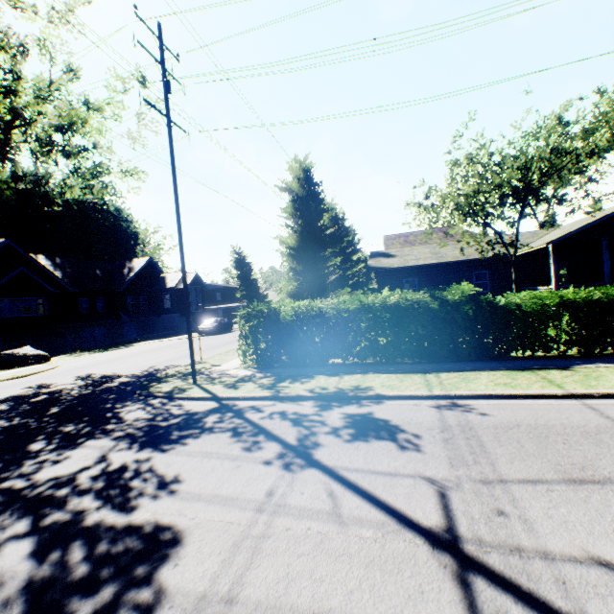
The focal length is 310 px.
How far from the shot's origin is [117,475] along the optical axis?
492 centimetres

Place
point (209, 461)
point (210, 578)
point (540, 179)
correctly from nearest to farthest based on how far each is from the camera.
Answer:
point (210, 578) → point (209, 461) → point (540, 179)

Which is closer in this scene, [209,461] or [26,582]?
[26,582]

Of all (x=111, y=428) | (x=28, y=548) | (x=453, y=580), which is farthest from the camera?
(x=111, y=428)

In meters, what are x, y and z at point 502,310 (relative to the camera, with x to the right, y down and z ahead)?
(6.21, 0.11, 9.76)

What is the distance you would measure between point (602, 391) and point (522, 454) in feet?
11.3

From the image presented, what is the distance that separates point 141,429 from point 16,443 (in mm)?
2588

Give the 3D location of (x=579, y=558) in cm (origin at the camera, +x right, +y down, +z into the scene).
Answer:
(242, 223, 272)

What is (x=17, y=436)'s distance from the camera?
7.11 metres

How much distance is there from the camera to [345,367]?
10.6 m

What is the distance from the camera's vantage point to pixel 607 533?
296 centimetres

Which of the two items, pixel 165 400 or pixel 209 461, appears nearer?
pixel 209 461

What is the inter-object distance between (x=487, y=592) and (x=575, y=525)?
4.52ft

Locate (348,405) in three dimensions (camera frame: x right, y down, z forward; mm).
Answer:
(979, 2306, 7199)

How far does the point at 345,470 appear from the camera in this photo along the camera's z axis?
4453 mm

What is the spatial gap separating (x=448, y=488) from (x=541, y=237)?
27.3 m

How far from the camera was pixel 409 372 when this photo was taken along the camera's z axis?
30.1ft

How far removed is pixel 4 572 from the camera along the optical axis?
3156mm

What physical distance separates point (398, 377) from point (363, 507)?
549 centimetres

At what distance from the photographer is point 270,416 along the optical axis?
6914 millimetres

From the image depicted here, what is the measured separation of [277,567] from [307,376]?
6.94 meters

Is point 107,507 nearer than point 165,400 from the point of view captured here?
Yes

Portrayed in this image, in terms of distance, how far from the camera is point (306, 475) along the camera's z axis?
174 inches
